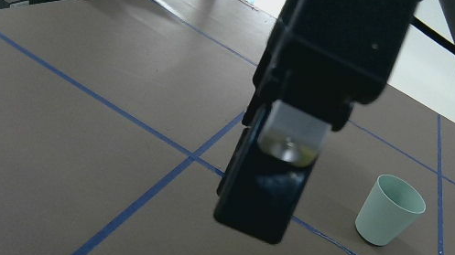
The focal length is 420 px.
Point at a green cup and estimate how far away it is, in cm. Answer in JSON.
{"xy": [395, 204], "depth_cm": 57.2}
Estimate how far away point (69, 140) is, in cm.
52.0
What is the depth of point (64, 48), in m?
0.666
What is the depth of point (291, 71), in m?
0.133
